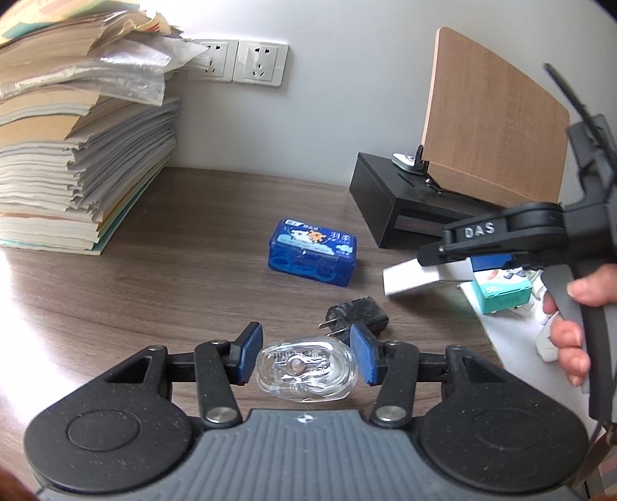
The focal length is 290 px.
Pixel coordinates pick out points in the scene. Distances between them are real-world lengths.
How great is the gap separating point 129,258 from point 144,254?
1.7 cm

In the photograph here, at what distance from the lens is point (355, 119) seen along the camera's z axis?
1.530 feet

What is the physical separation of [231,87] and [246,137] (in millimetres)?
99

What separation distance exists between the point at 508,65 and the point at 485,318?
440 mm

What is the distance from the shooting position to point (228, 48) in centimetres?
36.6

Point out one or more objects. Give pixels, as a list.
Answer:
- clear glass refill bottle [304,365]

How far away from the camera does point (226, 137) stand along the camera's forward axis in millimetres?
468

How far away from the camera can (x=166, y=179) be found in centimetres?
42.7

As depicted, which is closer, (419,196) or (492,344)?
(492,344)

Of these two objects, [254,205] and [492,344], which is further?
[254,205]

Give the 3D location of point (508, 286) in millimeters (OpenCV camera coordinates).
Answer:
(240, 28, 281)

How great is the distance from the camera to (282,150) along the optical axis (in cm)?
49.2

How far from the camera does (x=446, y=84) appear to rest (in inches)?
13.17

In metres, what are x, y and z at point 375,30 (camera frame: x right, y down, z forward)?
(0.120, -0.405, 0.367)

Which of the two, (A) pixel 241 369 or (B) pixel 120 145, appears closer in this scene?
(A) pixel 241 369

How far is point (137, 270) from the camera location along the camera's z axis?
0.253m

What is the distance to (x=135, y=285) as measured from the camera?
9.40 inches

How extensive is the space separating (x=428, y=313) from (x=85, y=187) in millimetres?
375
